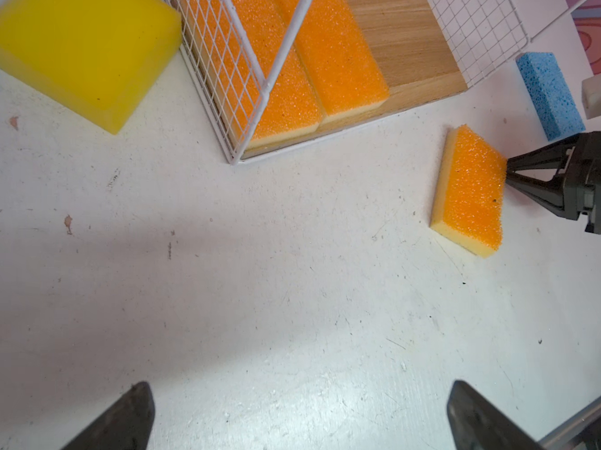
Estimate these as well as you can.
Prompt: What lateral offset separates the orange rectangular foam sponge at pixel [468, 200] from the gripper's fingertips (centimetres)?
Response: Right 16.7 cm

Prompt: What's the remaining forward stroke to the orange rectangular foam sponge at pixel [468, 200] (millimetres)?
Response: 210 mm

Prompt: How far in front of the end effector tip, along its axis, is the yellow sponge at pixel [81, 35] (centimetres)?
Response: 14.5 cm

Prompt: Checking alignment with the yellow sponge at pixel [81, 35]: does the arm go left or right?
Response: Left

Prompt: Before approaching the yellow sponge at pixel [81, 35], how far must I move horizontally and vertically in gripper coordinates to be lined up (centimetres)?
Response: Left 12.6 cm / up 10.5 cm

